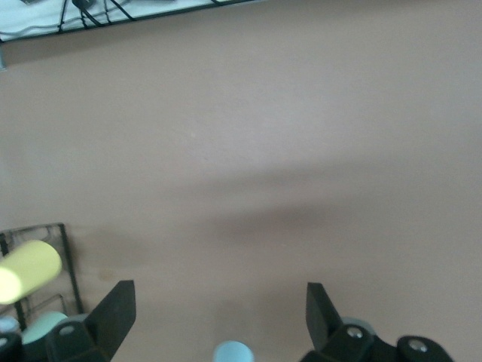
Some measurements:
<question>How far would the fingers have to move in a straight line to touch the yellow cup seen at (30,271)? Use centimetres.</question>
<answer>42.4</answer>
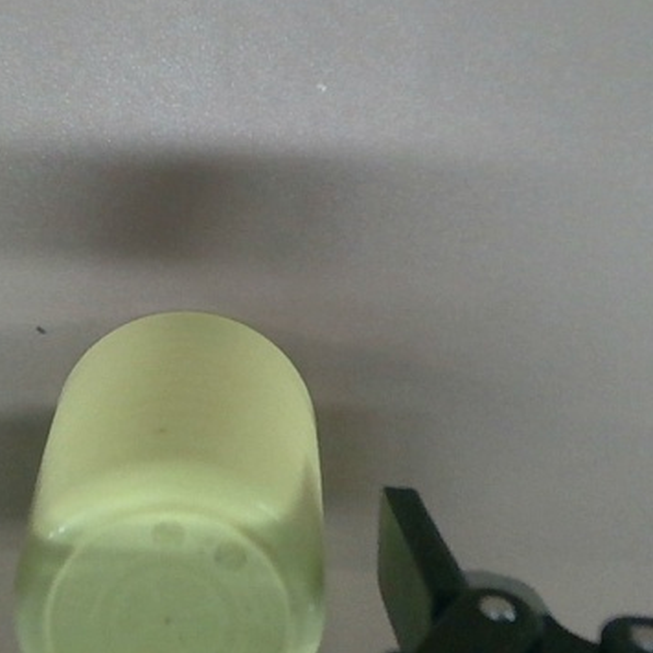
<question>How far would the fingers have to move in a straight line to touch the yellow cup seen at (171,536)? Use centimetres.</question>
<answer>4.3</answer>
